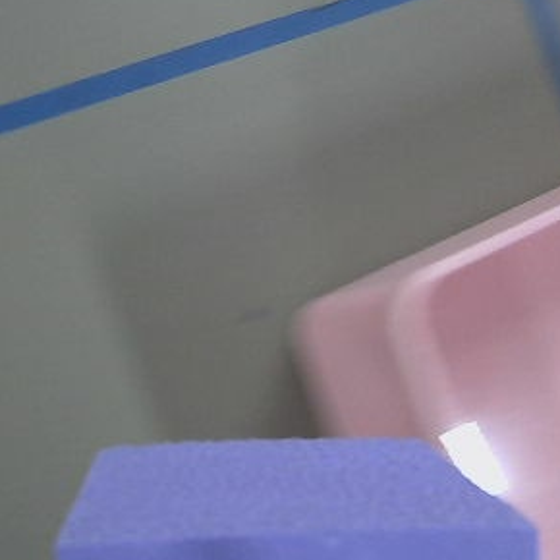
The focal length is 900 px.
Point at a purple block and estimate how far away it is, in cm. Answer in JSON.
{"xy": [294, 549], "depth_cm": 11.0}
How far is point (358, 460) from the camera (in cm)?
13.8
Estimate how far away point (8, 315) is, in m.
0.326
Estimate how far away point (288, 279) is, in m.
0.367
